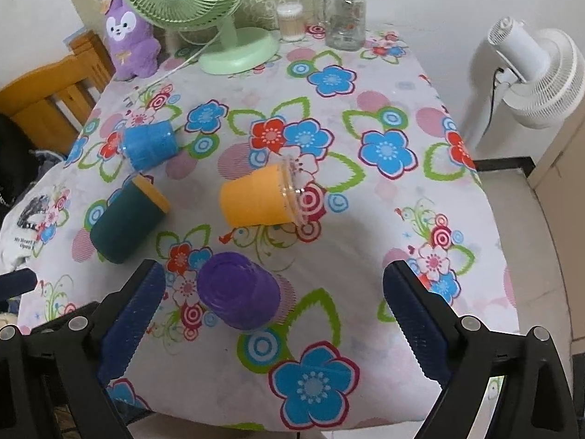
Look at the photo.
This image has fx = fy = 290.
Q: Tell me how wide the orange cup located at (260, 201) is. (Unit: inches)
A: 2.3 inches.
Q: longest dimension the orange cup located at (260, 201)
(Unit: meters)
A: 0.084 meters.
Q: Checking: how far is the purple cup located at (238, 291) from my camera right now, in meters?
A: 0.213 meters.
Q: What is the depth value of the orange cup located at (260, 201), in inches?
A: 11.3 inches.
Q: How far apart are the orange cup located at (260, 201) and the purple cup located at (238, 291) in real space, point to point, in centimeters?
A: 10.1 centimeters.
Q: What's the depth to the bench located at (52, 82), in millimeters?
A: 623 millimeters.
